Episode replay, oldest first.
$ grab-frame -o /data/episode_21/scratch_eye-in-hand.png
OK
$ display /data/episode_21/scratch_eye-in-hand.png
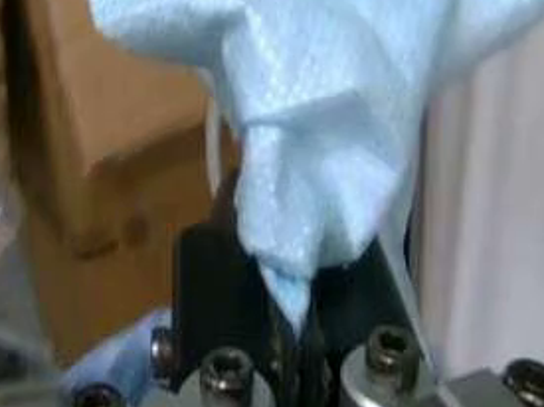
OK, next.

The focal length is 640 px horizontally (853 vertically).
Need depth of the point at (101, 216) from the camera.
51.3 centimetres
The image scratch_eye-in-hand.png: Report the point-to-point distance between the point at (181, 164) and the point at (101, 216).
8.4 centimetres
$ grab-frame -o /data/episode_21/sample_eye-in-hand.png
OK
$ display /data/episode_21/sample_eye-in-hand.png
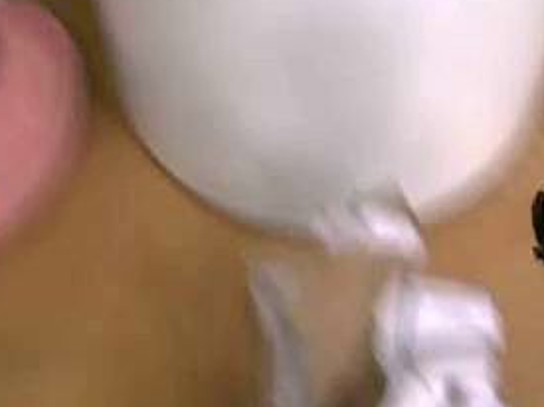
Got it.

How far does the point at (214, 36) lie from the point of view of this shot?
32.0 centimetres
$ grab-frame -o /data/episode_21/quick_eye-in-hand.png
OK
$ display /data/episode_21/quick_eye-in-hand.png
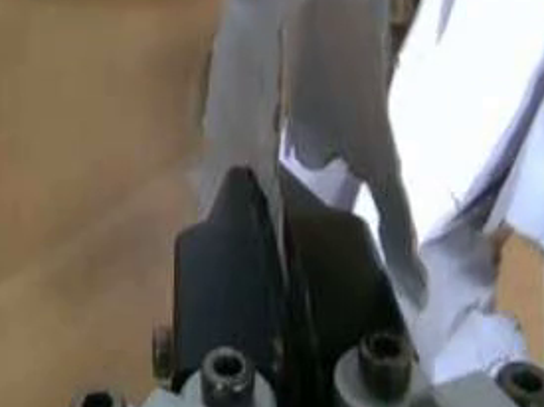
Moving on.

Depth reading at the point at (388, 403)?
9.3 centimetres
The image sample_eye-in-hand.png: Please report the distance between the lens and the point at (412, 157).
37.0 centimetres
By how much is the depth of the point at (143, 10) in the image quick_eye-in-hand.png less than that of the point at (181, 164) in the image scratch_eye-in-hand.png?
32.0 centimetres
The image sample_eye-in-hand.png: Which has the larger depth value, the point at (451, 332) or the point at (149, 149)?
the point at (149, 149)
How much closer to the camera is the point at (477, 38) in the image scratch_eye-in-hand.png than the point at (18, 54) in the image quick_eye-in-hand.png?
10.7 centimetres
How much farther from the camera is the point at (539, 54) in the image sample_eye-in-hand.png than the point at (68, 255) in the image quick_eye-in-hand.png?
17.2 centimetres
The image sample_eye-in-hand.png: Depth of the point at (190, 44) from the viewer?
33.0 centimetres
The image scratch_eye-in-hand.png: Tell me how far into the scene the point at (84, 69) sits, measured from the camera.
42.4 centimetres
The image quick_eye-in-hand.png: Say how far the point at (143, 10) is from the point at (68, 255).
8.1 centimetres
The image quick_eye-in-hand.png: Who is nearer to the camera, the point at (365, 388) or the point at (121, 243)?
the point at (365, 388)
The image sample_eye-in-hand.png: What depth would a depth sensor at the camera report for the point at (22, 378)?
34.9 centimetres
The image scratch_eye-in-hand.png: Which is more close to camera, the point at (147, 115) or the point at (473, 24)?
the point at (473, 24)
